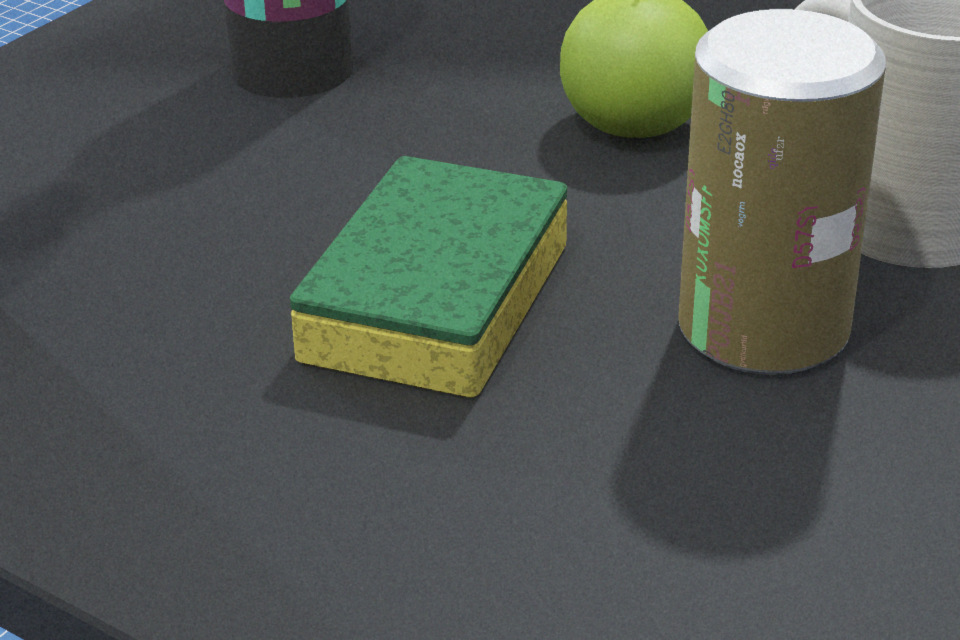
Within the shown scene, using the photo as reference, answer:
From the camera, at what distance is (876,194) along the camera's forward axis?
0.721 metres

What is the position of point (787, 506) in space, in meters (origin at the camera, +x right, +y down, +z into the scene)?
(0.105, 0.063, 0.609)

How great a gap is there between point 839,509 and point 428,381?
0.513 ft

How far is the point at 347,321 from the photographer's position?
2.160ft

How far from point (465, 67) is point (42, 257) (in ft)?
0.802

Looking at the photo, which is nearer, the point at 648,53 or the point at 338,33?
the point at 648,53

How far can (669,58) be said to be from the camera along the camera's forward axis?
2.562 ft

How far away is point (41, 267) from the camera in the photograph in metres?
0.737

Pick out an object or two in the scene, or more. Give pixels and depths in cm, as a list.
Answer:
- mug [912, 129]: 69.7 cm

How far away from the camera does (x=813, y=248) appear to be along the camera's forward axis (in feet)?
2.085

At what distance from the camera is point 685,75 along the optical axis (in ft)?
2.578

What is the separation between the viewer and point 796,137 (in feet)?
1.997

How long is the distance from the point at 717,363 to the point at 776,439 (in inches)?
1.93

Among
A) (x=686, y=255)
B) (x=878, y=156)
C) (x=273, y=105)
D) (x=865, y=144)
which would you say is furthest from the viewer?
(x=273, y=105)

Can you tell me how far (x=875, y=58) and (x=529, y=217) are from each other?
0.511ft

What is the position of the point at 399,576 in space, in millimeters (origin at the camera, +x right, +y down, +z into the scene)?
(-26, 83, 582)

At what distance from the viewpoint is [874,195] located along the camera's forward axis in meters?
0.722

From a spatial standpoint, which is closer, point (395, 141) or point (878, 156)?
point (878, 156)
